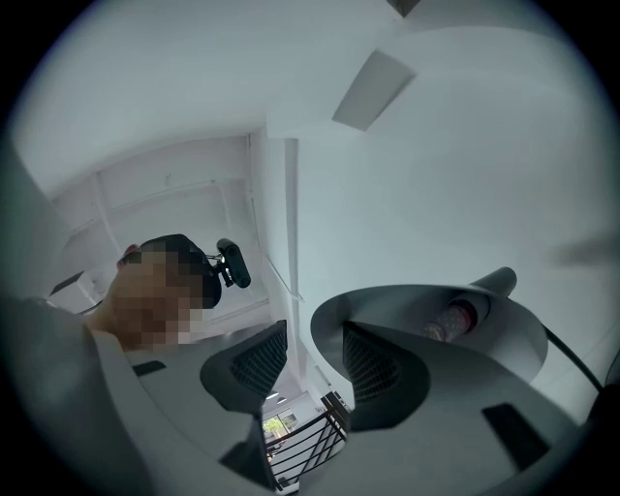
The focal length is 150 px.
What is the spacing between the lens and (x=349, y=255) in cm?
59.0

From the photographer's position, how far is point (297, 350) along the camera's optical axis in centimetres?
204.3

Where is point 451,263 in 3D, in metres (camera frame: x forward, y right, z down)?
(0.274, 0.327, 0.028)

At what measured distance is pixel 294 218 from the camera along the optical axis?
0.904 meters

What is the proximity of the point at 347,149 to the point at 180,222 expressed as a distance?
5.982 feet

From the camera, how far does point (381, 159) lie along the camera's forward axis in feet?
1.167

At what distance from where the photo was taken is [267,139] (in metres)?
0.811

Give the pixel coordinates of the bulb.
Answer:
(451, 318)

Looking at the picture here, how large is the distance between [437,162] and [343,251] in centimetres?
45.3

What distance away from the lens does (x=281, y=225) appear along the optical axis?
3.270 ft

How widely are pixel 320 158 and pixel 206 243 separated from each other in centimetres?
174.9

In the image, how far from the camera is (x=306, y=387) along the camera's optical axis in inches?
150.48

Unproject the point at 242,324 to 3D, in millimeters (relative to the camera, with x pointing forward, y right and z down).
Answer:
(2914, -1645, 1654)

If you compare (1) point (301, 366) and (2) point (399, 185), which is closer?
(2) point (399, 185)

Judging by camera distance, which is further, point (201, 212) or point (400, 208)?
point (201, 212)

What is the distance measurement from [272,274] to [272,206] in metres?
0.947

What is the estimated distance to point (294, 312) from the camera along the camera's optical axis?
56.85 inches

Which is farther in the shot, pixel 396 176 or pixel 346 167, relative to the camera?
pixel 346 167
